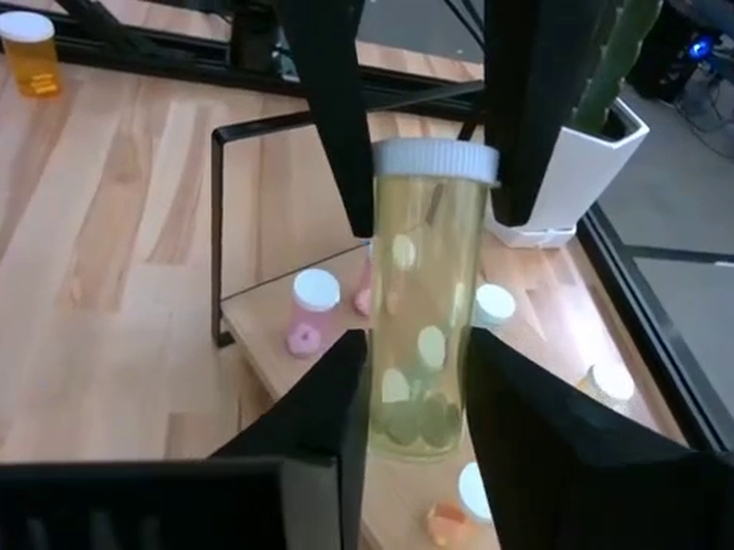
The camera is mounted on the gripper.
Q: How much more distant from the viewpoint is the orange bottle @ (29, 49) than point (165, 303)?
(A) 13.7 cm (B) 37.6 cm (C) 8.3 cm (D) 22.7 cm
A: (C) 8.3 cm
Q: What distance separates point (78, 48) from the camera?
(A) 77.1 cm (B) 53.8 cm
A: (B) 53.8 cm
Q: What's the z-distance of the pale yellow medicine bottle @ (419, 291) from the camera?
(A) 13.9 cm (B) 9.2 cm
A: (B) 9.2 cm
